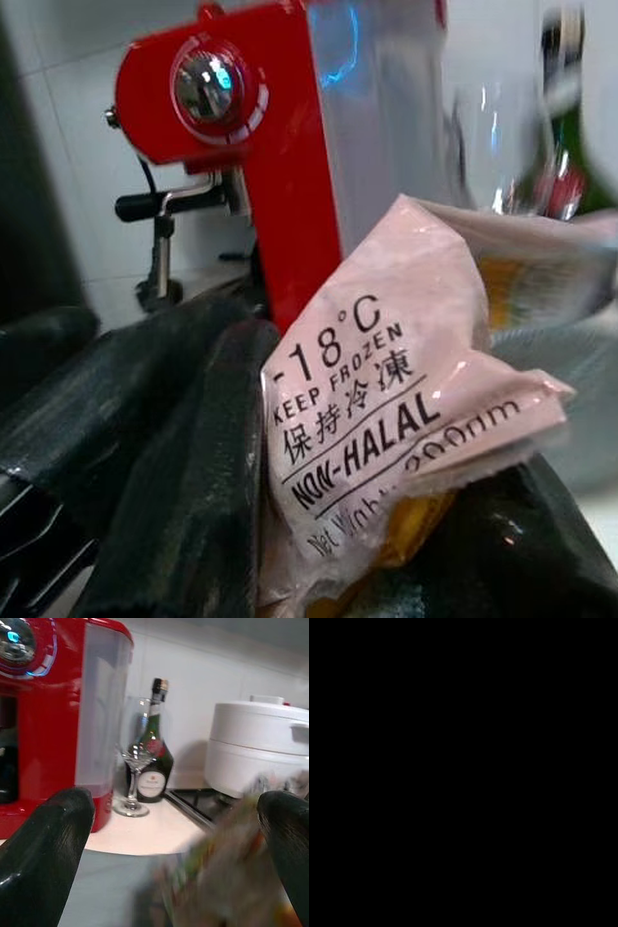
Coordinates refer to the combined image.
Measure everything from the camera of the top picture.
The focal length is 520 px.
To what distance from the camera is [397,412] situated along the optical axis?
0.192ft

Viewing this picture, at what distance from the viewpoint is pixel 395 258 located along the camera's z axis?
6.7cm

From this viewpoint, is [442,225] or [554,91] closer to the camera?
[442,225]

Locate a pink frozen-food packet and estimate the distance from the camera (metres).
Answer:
(390, 425), 0.059 metres

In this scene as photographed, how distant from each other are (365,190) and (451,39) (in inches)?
8.57

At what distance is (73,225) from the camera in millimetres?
715

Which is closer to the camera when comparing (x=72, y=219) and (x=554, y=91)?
(x=554, y=91)

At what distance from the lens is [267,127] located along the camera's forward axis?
352 millimetres

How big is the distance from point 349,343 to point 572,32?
435 millimetres

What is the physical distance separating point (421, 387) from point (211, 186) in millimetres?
423

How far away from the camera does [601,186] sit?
41.1cm

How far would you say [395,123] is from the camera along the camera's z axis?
13.88 inches

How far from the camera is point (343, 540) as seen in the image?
62 mm

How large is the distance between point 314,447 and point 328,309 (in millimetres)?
17

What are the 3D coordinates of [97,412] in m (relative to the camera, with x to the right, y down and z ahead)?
(-0.027, 0.013, 0.065)

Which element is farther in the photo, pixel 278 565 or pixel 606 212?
pixel 606 212

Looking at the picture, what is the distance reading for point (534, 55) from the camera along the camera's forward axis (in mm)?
465

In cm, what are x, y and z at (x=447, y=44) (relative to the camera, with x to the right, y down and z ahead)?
(12.4, -23.9, 47.5)
